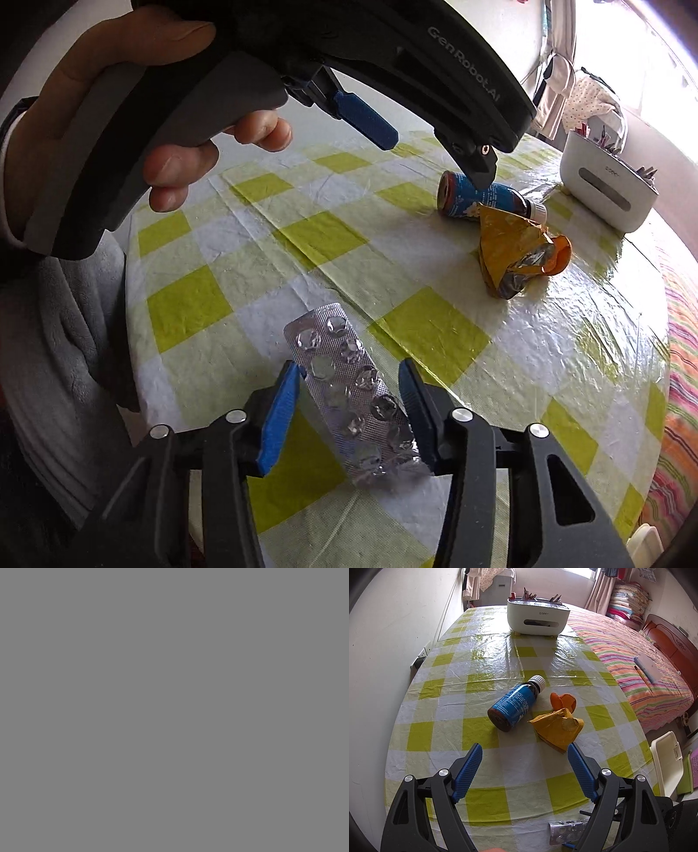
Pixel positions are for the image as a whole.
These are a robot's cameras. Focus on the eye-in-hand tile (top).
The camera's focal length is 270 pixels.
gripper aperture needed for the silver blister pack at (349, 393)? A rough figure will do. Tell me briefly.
To grasp the silver blister pack at (349, 393), the gripper must open about 3 cm.

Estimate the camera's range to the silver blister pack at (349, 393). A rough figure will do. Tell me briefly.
The silver blister pack at (349, 393) appears at a camera distance of 11 cm.

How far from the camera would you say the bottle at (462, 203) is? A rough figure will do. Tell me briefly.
Seen from the camera, the bottle at (462, 203) lies at a depth of 21 cm.

